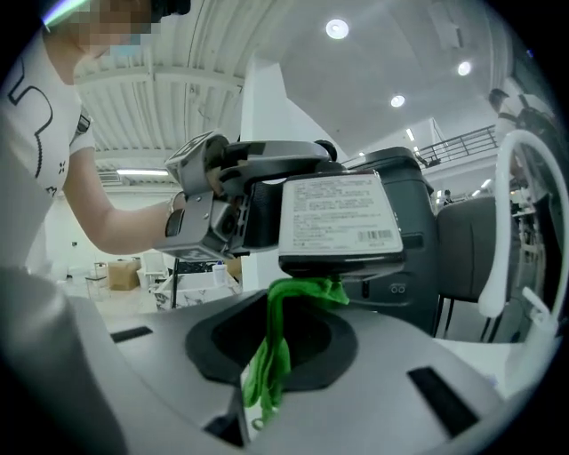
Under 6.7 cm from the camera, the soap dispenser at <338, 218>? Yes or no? no
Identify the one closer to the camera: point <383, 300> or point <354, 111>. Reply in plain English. Between point <383, 300> and point <354, 111>, the one more in the foreground is point <383, 300>.
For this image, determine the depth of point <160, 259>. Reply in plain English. The photo places point <160, 259> at a depth of 223.5 cm.
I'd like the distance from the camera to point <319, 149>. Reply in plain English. In camera coordinates, point <319, 149> has a depth of 12.2 cm.
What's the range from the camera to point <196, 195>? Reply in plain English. In this image, the depth of point <196, 195> is roughly 12.1 cm.
